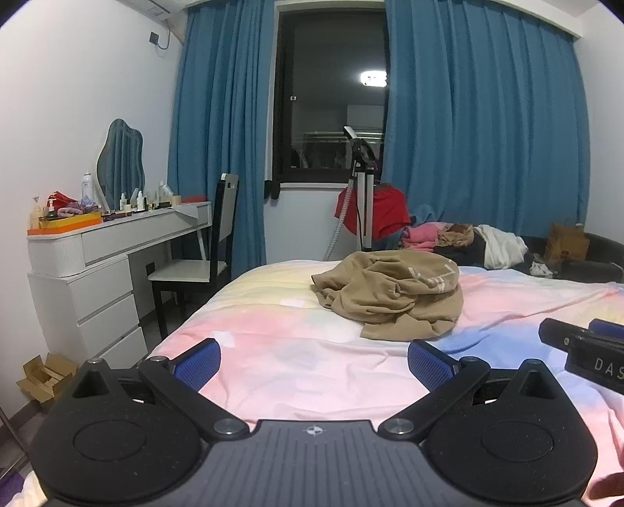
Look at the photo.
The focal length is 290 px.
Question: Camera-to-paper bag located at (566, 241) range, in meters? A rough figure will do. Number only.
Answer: 1.4

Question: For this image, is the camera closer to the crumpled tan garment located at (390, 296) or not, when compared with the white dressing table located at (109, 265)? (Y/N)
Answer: Y

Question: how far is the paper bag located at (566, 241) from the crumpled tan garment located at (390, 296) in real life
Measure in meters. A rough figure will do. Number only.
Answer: 1.7

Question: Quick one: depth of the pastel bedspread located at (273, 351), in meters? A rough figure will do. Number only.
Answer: 0.4

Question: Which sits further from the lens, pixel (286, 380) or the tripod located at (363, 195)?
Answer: tripod located at (363, 195)

